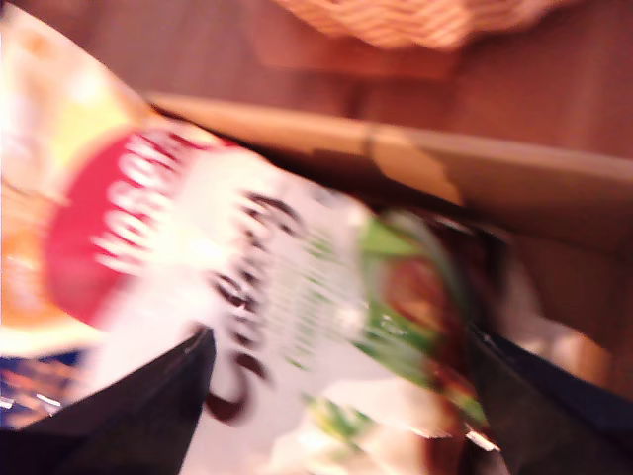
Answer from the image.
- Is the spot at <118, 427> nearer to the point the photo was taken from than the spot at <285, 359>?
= yes
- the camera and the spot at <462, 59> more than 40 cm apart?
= no
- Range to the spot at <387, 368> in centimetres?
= 13.0
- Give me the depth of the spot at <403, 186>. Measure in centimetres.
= 17.6
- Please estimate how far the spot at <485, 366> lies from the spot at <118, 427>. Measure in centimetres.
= 8.8
